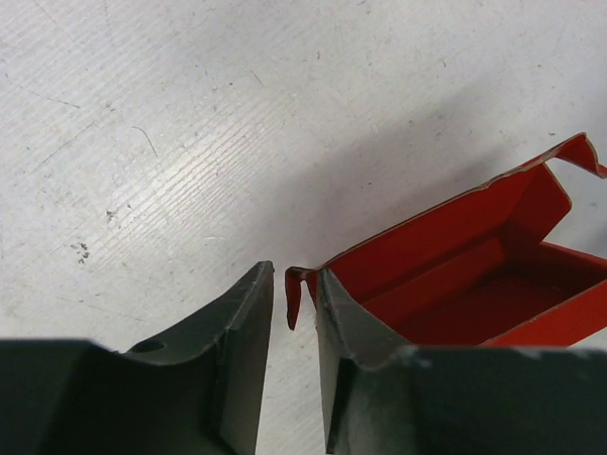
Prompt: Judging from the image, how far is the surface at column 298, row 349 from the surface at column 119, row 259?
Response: My estimate is 11.6 centimetres.

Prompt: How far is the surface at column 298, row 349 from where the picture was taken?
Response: Its depth is about 24.0 centimetres.

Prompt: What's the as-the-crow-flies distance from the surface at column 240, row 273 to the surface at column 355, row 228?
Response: Around 7.1 centimetres, point to point.

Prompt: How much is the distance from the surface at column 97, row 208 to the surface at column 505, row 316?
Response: Just about 22.5 centimetres.

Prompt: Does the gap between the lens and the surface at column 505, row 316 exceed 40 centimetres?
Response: No.

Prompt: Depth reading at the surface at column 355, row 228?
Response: It's roughly 23.2 centimetres from the lens.

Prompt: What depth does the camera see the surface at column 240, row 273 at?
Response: Roughly 23.0 centimetres from the viewpoint.

